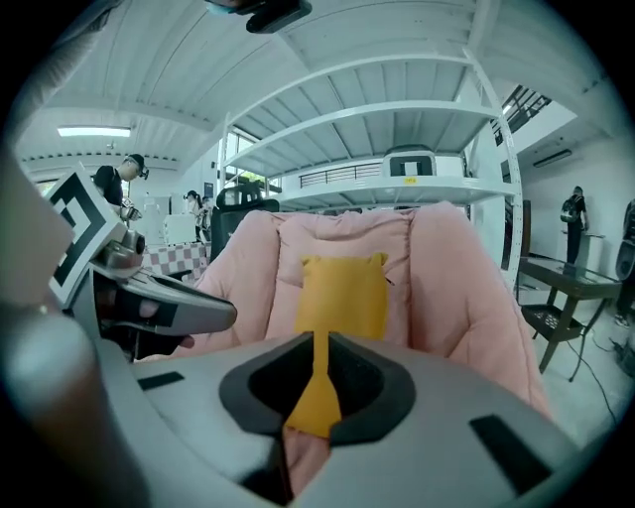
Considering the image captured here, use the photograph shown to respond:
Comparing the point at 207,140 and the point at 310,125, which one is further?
the point at 207,140

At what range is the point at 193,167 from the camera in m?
2.890

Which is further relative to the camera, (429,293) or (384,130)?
(384,130)

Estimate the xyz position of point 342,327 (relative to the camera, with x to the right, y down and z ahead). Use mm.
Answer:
(33, 106, 210)

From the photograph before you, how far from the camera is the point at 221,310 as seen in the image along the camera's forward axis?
104 millimetres

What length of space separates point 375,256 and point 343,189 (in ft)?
1.816

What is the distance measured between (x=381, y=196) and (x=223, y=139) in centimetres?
147.1

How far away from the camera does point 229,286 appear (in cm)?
31.7

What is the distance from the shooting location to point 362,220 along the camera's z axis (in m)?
0.375

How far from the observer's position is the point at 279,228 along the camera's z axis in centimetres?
44.4

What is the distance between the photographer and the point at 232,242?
37.1cm

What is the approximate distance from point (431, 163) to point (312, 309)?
95.2 cm

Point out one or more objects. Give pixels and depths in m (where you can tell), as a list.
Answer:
- yellow cushion [344, 295]: 0.233 m
- red-and-white checked cloth [178, 260]
- pink padded cover [456, 279]: 0.217 m

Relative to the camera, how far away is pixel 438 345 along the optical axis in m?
0.203

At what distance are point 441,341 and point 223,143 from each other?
1.818 metres

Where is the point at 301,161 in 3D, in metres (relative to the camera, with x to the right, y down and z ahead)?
(-0.185, -0.897, 1.266)

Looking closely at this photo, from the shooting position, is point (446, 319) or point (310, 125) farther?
point (310, 125)

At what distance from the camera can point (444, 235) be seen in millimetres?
271
